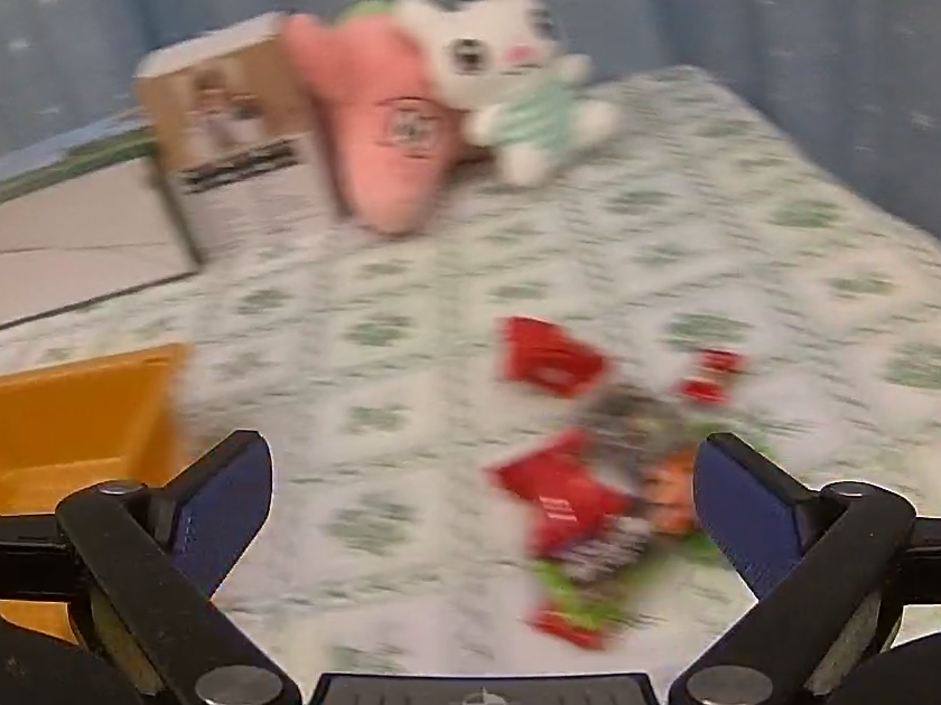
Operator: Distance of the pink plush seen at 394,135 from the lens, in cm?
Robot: I'd say 70.8 centimeters.
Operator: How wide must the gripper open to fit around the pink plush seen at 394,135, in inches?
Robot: 3.9 inches wide.
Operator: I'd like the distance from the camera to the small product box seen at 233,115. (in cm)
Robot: 69.2 centimeters.
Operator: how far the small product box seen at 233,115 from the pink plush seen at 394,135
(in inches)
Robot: Estimated: 5.6 inches.
